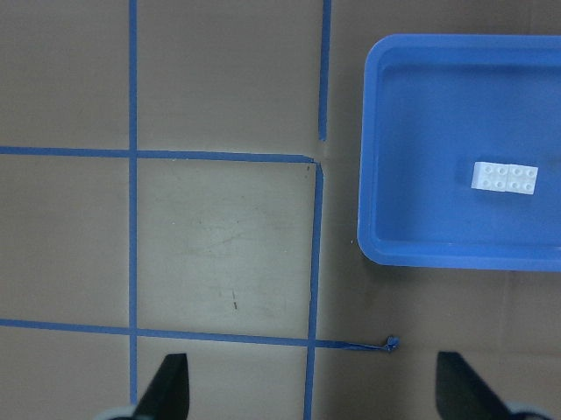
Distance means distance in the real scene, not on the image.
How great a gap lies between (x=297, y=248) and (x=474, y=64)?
0.309m

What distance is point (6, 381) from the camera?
574 mm

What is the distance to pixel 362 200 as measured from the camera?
0.477 metres

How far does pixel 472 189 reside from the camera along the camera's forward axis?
497 mm

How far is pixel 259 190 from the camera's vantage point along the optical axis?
0.520 metres

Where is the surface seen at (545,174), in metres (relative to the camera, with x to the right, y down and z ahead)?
(0.316, -0.042, 0.489)

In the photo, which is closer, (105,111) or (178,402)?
(178,402)

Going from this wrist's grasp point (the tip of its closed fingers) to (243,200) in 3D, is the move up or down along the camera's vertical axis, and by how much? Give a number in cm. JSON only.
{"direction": "up", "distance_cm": 7.0}

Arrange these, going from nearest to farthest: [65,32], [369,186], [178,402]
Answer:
[178,402] → [369,186] → [65,32]

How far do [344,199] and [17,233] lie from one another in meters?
0.443

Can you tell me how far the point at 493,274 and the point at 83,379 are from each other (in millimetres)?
568

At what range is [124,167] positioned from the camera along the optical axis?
529mm

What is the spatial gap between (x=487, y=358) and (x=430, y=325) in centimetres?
8.5

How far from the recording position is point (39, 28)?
519mm

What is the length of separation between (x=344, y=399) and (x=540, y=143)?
1.336 feet

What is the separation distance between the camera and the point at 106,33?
1.685 feet

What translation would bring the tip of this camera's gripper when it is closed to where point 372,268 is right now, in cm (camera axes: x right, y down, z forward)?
(10.2, 1.7, 35.8)

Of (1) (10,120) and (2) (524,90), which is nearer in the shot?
(2) (524,90)

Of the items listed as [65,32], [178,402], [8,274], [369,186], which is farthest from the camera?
[8,274]

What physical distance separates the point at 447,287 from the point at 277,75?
342 mm

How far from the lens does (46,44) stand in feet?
1.708

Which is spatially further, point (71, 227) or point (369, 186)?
point (71, 227)

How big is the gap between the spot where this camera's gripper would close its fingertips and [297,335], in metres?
0.391

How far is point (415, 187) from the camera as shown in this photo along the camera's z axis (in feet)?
1.647

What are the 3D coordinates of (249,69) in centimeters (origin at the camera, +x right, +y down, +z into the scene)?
(-4.4, -17.5, 50.5)

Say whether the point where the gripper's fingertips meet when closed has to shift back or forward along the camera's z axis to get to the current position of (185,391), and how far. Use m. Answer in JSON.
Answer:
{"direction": "back", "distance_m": 0.019}

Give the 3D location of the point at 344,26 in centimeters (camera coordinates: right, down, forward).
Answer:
(7.2, -22.2, 49.1)
